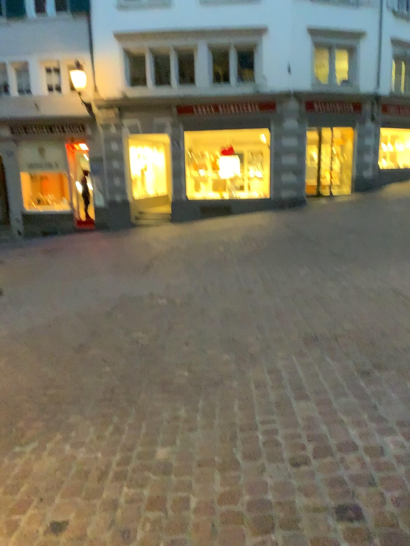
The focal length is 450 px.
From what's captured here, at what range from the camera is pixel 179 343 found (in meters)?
3.74

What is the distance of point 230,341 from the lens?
3.62m

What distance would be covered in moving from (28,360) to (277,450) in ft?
8.35

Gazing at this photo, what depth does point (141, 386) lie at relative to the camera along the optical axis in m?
3.04

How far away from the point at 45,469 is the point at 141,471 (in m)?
0.52

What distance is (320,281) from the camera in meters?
4.98

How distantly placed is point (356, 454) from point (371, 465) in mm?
92

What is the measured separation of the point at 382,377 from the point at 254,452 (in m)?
0.98

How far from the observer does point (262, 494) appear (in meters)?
1.83

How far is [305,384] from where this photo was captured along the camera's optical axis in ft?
8.87

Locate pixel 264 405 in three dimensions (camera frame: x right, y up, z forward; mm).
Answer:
(340, -775, 2531)

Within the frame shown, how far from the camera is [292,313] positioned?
13.4 feet

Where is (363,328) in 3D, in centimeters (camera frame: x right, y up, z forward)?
(122, -47, 347)

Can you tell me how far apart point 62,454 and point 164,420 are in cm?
56

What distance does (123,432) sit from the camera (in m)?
2.48

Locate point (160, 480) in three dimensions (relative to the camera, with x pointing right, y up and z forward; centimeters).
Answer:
(-20, -96, 203)

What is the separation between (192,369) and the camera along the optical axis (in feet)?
10.5
